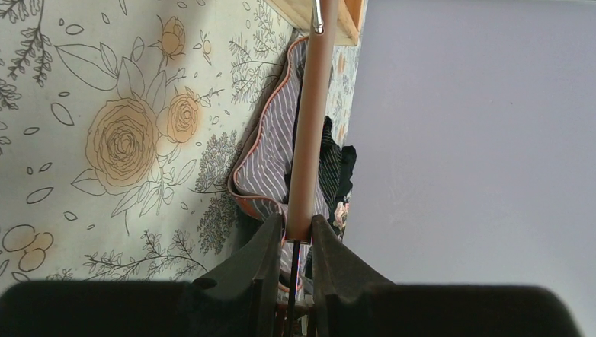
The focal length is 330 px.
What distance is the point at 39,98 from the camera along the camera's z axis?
10.4 centimetres

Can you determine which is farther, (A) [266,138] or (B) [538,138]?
(B) [538,138]

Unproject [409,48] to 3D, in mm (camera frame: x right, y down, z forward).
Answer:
(285, -308, 839)

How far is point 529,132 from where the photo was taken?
2.564 feet

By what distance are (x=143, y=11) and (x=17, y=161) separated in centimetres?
7.8

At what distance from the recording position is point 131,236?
153mm

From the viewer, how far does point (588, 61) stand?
2.436ft

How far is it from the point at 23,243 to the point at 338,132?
64.4 centimetres

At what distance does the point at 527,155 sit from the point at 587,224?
8.47 inches

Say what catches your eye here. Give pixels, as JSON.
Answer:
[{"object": "hanger bar", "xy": [310, 143]}]

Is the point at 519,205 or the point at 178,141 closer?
the point at 178,141

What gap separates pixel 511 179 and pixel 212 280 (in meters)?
0.908

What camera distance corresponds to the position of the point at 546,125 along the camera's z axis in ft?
2.529

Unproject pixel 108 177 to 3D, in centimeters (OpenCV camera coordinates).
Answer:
(-7.8, 0.4, 13.5)

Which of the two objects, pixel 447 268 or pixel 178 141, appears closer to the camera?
pixel 178 141

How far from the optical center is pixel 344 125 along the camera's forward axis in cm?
77.8

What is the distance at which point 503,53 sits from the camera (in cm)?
78.6

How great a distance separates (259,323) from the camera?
61mm
